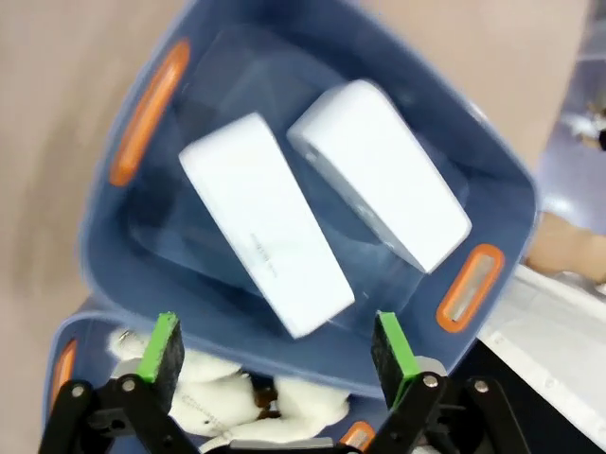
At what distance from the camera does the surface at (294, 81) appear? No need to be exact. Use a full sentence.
The surface at (294, 81) is at a depth of 246 millimetres.
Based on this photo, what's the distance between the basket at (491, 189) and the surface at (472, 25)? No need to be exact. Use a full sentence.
Measured in 3D, the distance from the basket at (491, 189) to the surface at (472, 25) is 151 millimetres.
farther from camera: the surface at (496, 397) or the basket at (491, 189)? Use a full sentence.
Of the surface at (496, 397) and the basket at (491, 189), the one farther from the camera is the basket at (491, 189).
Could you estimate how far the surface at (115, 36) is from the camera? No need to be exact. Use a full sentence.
The surface at (115, 36) is at a depth of 237 millimetres.
